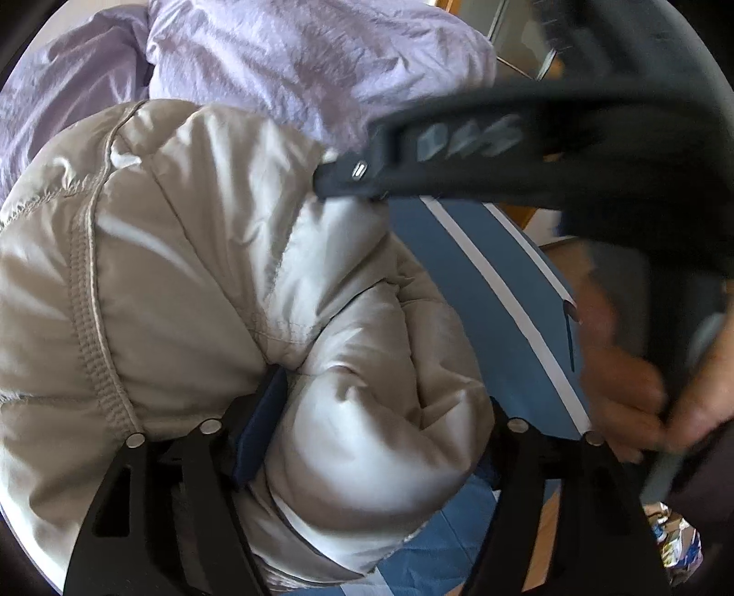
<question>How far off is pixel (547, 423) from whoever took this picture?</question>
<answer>Approximately 201 mm.</answer>
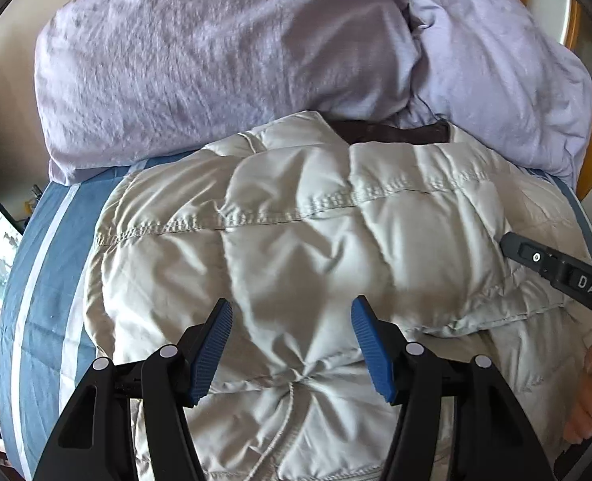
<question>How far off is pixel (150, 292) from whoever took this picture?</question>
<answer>Approximately 125 mm.</answer>
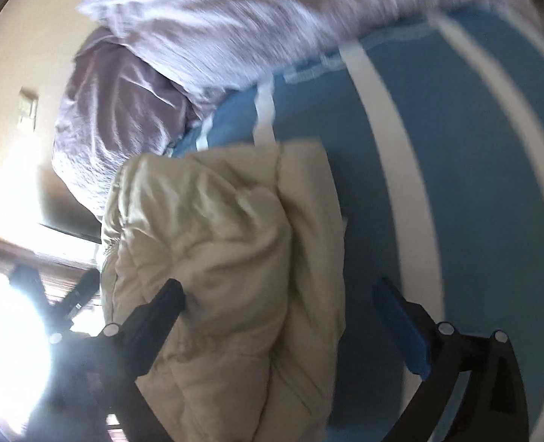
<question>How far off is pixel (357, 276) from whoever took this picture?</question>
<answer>Approximately 162 mm.</answer>
